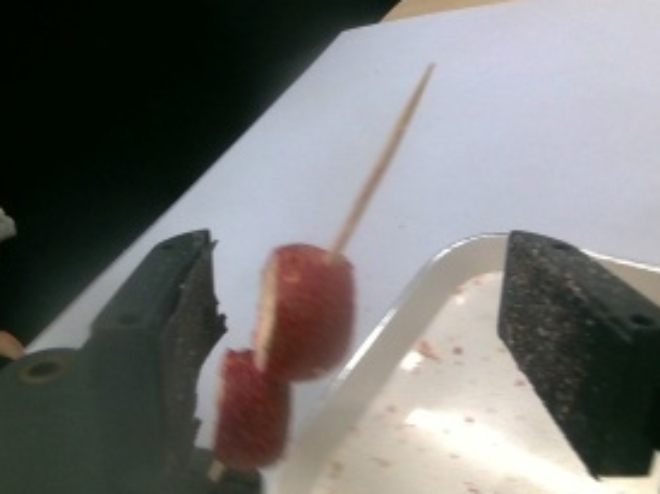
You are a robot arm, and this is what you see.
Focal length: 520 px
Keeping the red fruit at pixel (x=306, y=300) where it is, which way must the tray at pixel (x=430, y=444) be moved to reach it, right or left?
Left.
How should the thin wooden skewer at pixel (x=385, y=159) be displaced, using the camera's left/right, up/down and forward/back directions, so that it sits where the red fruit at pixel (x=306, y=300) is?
Left by 0.051 m, then down by 0.065 m, then back by 0.242 m.
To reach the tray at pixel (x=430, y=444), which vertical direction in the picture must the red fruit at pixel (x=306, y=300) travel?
Down.
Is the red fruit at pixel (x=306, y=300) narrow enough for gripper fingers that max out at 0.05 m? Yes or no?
Yes.
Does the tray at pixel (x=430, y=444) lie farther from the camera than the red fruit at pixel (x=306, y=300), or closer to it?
Farther.
